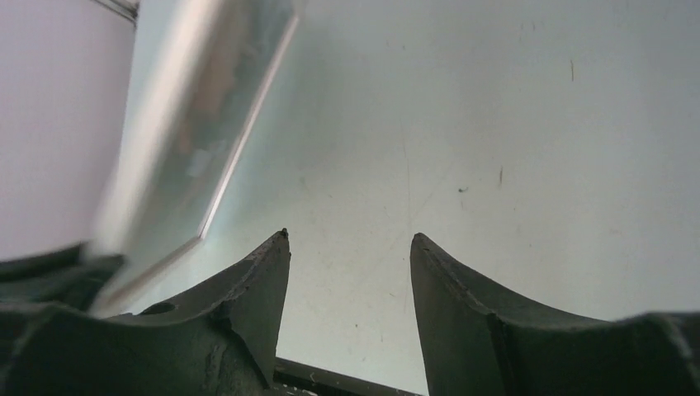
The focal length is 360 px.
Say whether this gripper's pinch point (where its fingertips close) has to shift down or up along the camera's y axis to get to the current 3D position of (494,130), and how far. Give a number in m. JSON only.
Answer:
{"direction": "up", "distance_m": 0.098}

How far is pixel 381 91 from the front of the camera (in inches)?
19.61

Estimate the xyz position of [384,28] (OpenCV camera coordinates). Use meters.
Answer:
(0.045, -0.244, 0.509)

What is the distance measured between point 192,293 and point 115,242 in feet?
0.856

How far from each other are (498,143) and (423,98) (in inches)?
4.49

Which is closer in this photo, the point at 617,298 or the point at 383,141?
the point at 617,298

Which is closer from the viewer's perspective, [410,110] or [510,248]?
[510,248]

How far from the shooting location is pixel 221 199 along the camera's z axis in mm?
617

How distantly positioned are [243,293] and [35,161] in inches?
34.45

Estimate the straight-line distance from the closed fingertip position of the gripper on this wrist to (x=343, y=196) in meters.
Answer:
0.359

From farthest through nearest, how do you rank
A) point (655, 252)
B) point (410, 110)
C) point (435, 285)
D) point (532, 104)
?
point (410, 110)
point (532, 104)
point (655, 252)
point (435, 285)

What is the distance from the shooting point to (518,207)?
40.3 centimetres

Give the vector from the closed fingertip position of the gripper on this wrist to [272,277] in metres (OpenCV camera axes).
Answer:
(-0.024, 0.009, -0.036)

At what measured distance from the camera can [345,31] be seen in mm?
538

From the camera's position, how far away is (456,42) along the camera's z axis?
45.8 centimetres

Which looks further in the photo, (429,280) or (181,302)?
(429,280)

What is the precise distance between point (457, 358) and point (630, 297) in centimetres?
36.8

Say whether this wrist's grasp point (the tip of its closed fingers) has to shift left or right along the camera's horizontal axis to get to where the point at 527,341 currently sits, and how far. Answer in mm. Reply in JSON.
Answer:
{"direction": "right", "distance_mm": 27}

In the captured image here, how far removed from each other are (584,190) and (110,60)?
0.984 m

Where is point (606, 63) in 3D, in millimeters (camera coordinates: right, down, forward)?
(273, -145, 379)

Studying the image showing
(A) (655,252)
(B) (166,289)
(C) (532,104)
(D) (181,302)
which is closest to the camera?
(D) (181,302)

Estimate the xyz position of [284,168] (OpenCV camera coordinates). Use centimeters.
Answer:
(-10.8, -4.6, 56.1)

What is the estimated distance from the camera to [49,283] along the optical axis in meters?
0.237

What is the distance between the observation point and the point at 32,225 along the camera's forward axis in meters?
0.703

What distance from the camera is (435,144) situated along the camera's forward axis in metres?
0.455

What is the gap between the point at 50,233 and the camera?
72.8 centimetres

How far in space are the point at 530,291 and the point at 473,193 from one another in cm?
12.6
